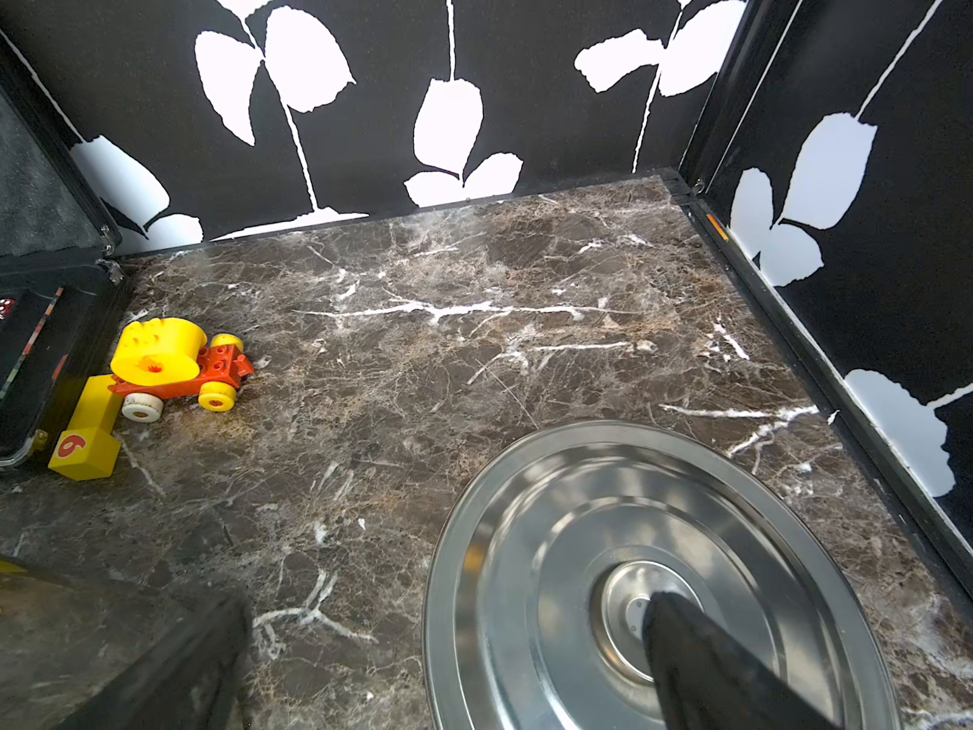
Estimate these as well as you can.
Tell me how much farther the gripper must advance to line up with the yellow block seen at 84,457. 7.3 inches along the approach axis.
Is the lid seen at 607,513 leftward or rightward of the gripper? Right!
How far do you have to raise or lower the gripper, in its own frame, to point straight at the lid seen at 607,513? The up/down move of the end effector in its own frame that lines it up with the lid seen at 607,513 is 4.4 inches down.
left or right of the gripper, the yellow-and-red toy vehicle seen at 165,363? Left, as far as I can tell.
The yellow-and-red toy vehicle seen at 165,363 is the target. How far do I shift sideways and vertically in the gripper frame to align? It's 8.6 inches to the left and 1.8 inches down in the gripper's frame.
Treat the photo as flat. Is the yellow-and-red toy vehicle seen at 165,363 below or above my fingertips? The yellow-and-red toy vehicle seen at 165,363 appears above the fingertips in the photo.
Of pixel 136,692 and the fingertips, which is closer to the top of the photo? The fingertips are closer to the top edge than pixel 136,692.
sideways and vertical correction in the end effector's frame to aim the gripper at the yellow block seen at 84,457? The in-plane displacement from the gripper axis to the yellow block seen at 84,457 amounts to 10.7 inches to the left and 4.0 inches down.
